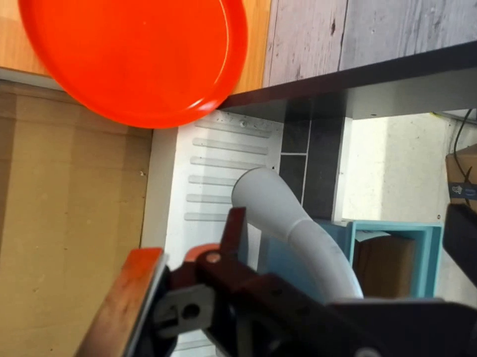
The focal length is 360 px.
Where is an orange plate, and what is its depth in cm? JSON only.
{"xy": [132, 55], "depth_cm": 31.3}
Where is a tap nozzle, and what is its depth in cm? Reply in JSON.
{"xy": [286, 218], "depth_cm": 23.4}
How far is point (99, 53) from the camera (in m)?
0.299
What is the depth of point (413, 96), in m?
0.222
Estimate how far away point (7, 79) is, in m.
0.314
